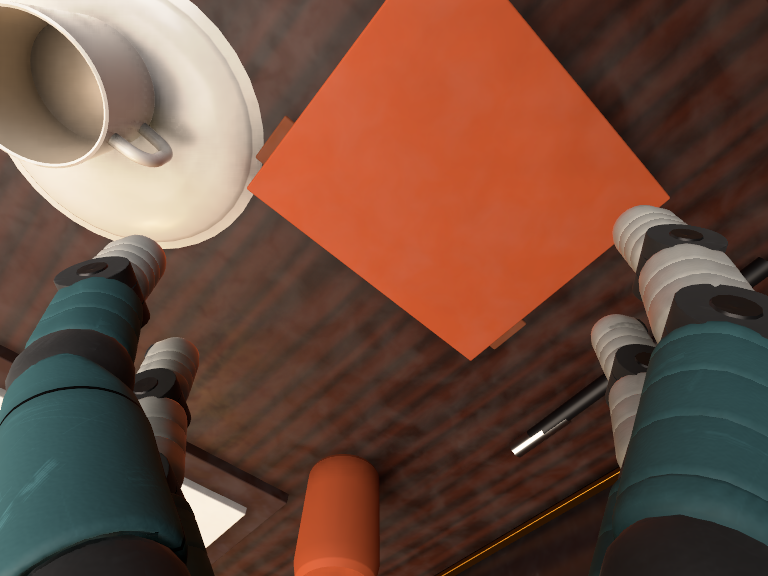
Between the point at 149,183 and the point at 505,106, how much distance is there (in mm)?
348

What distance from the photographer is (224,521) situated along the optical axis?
2.204 ft

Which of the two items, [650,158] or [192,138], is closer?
[192,138]

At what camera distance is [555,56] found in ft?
1.276

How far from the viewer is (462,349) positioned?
51.1cm

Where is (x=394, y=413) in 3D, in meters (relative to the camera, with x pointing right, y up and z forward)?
(0.015, -0.175, 0.600)

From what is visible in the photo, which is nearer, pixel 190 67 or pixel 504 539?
pixel 190 67

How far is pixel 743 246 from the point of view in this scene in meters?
0.480

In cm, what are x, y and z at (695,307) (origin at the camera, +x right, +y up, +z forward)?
(5.3, -0.3, 7.3)

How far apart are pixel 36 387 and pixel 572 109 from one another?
42.6 cm

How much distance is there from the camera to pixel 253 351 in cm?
54.7

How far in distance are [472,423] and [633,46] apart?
477 mm

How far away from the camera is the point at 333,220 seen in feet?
1.417

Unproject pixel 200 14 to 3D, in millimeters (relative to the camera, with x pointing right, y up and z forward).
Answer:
(-159, 237, 371)

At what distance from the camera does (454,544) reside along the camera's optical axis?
29.54 inches

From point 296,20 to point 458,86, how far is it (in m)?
0.153

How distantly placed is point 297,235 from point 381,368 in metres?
0.207

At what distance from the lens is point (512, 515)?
71.2 centimetres

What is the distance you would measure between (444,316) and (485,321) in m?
0.048

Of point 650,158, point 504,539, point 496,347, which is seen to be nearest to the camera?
point 650,158

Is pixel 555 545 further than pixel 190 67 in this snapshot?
Yes

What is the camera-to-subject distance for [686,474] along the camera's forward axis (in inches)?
1.83

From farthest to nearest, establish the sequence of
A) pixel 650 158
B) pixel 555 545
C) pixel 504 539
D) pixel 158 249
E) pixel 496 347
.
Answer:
pixel 504 539 → pixel 555 545 → pixel 496 347 → pixel 650 158 → pixel 158 249
